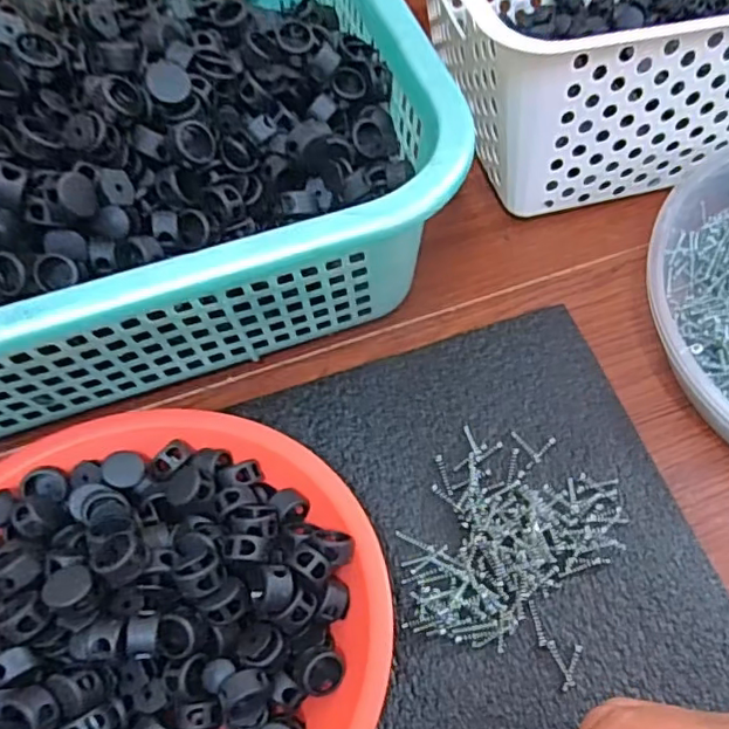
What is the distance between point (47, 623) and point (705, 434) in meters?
0.295

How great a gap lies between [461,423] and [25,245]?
19.4 cm

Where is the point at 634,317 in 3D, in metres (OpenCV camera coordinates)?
(0.151, -0.025, 0.349)

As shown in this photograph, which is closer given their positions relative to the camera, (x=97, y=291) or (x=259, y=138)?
(x=97, y=291)

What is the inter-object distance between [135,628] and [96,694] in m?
0.026

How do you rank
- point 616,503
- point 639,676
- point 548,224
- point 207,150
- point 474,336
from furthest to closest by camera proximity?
1. point 548,224
2. point 474,336
3. point 207,150
4. point 616,503
5. point 639,676

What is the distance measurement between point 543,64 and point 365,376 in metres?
0.165

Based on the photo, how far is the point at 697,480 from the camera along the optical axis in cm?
29.1

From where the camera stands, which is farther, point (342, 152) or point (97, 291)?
point (342, 152)

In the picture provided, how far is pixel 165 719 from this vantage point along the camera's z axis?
0.790 feet

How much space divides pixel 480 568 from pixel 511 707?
5.8cm

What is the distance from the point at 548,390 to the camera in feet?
1.047

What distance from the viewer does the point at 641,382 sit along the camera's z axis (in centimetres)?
32.7

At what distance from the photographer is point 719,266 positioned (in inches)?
13.53

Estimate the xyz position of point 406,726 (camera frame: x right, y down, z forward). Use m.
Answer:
(0.017, 0.144, 0.242)

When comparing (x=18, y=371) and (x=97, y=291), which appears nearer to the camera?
(x=97, y=291)

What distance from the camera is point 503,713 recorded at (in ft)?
0.782

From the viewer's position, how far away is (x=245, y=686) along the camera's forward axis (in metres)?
0.233

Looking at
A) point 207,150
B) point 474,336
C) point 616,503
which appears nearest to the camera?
point 616,503

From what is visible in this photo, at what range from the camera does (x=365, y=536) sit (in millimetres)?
262

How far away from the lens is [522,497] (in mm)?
283

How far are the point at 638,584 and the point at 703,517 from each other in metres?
0.052

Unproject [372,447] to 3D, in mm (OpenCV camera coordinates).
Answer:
(6, 41, 314)
